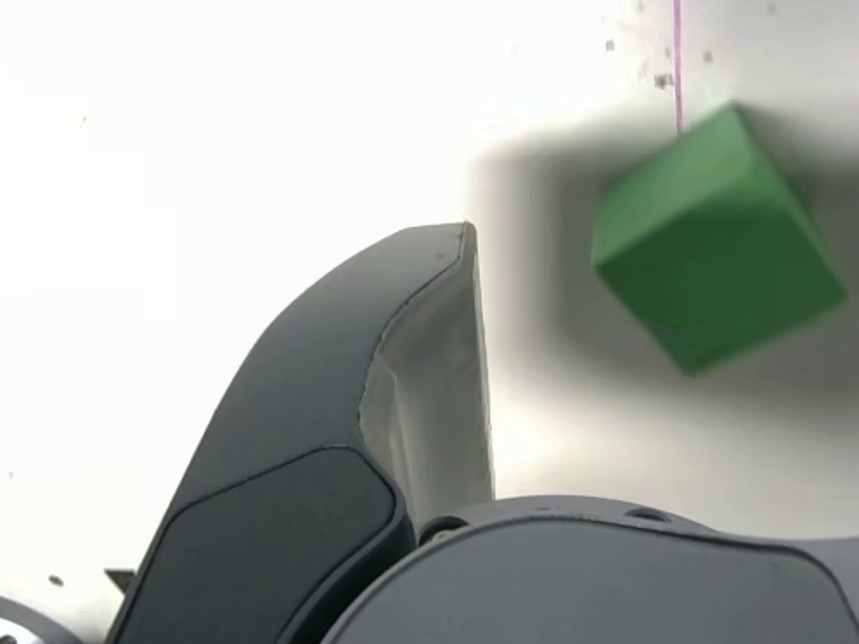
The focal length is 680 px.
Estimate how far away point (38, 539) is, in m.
0.347
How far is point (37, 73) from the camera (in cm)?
19.7
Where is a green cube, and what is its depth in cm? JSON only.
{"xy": [707, 244], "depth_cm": 14.2}
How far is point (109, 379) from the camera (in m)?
0.267
